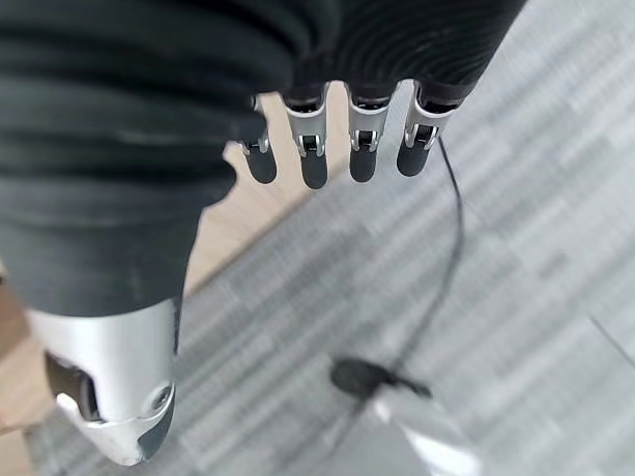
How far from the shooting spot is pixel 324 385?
23.34 inches

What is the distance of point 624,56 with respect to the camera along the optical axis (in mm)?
676

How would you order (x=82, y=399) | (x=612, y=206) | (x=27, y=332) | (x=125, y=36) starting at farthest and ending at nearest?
1. (x=612, y=206)
2. (x=27, y=332)
3. (x=82, y=399)
4. (x=125, y=36)

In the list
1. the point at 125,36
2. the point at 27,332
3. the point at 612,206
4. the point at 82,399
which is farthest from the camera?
the point at 612,206

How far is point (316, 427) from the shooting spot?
0.581 m

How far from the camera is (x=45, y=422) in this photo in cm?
59.2

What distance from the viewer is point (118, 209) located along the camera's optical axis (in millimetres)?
51

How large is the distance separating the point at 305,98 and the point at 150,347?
10.9 cm

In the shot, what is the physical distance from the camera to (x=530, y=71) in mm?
679

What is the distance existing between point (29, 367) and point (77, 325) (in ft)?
2.337

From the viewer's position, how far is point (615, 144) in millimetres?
646

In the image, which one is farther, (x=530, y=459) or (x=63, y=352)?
(x=530, y=459)

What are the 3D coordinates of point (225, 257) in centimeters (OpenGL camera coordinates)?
(-16.9, -3.5, -58.5)

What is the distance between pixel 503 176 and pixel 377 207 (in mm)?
241

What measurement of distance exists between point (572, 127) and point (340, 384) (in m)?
0.651

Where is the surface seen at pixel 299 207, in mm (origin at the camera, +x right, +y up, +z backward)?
(-37, 61, -653)

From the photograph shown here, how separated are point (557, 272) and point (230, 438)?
0.665 metres

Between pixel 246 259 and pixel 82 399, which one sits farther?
pixel 246 259

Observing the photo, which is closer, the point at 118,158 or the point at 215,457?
the point at 118,158

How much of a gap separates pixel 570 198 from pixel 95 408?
0.769m

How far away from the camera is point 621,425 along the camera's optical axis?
0.557 meters

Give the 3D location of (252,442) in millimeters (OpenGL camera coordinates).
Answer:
(-120, -375, -582)

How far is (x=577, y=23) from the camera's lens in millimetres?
692
